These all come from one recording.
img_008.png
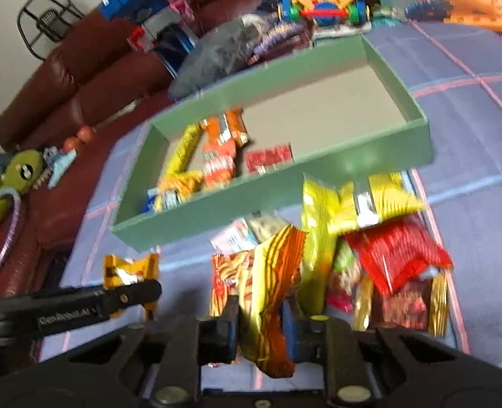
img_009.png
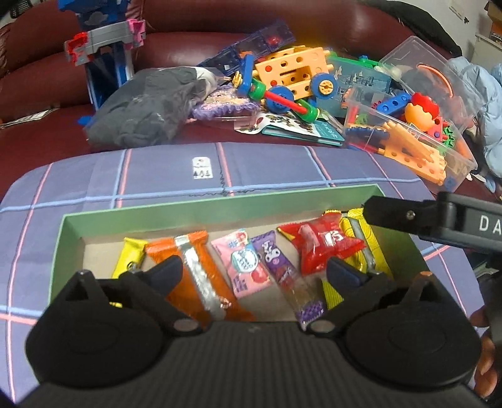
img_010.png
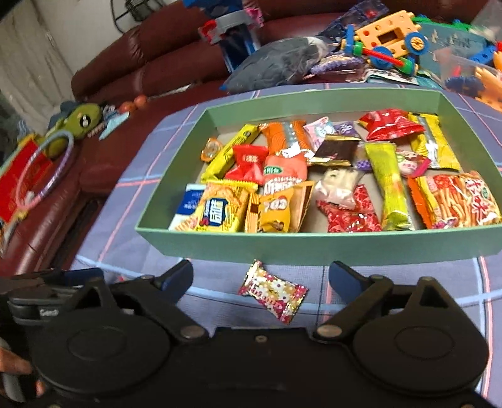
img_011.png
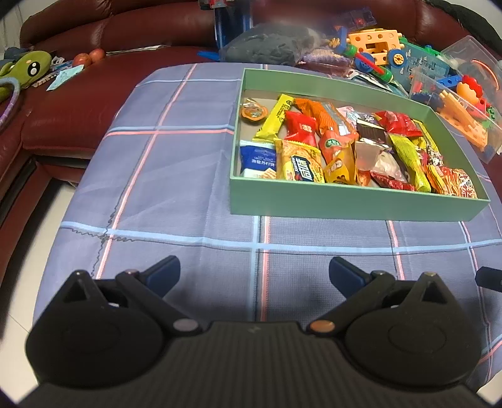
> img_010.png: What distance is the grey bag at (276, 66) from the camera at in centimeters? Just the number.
45.6
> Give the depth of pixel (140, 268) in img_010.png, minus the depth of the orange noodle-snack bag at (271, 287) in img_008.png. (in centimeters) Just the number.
13.5
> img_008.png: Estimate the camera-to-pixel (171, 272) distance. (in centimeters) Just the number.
35.7
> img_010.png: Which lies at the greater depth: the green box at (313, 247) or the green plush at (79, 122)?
green plush
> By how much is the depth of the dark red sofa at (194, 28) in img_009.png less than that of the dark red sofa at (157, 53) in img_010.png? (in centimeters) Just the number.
39.6
